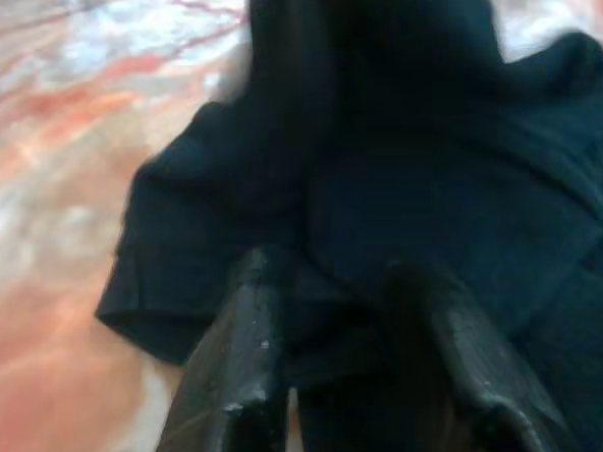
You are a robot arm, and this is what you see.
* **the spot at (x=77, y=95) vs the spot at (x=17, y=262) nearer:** The spot at (x=17, y=262)
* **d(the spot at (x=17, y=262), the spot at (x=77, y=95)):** 197 millimetres
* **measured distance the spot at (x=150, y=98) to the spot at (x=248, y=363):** 296 millimetres
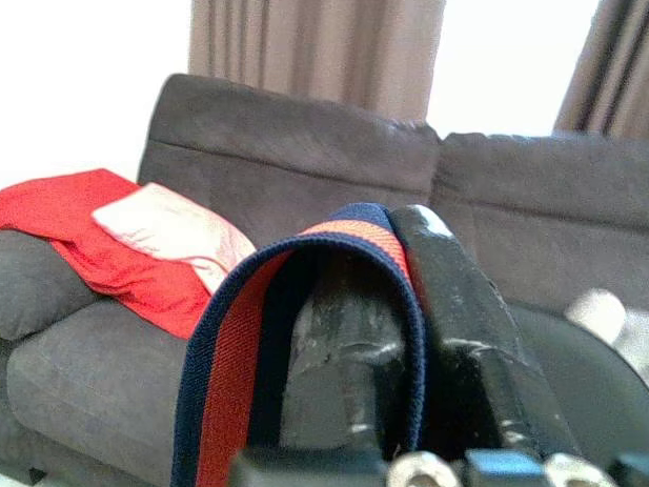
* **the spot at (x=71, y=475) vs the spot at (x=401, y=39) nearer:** The spot at (x=71, y=475)
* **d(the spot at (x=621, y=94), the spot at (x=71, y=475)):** 1573 millimetres
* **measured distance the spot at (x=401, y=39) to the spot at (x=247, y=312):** 1280 millimetres
